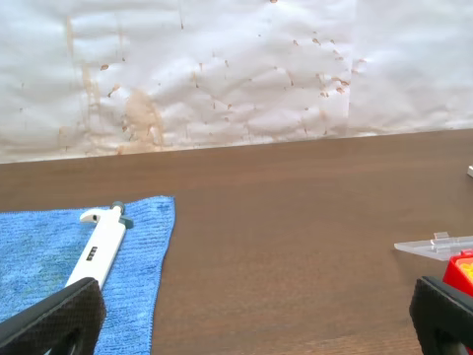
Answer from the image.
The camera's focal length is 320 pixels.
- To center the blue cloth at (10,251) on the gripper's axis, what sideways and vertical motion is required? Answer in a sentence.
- The sideways and vertical offset from the gripper's axis to the blue cloth at (10,251) is 0.294 metres left and 0.168 metres down.
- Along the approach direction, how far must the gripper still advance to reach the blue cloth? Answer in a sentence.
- Only counting the approach direction, the blue cloth is forward of the fingertip plane by 0.204 metres.
